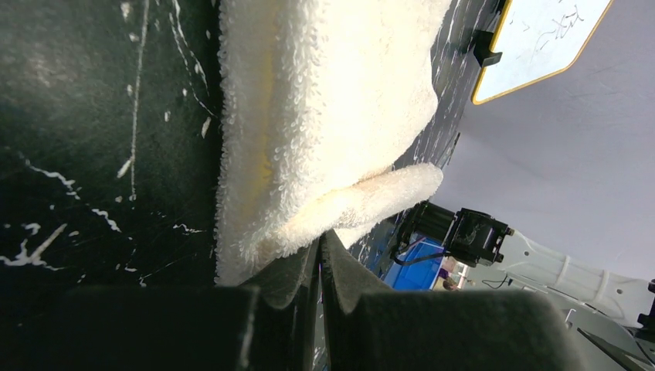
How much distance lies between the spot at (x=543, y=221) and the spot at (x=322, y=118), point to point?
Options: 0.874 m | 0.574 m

0.874 m

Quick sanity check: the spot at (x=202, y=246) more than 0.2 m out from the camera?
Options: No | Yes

No

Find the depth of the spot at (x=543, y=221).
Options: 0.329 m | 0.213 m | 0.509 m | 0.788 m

0.788 m

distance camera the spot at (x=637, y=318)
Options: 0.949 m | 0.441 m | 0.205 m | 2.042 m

0.441 m

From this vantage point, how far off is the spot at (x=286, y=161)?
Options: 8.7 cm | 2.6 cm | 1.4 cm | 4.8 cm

8.7 cm

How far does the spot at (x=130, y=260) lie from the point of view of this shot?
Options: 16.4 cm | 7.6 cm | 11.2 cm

7.6 cm

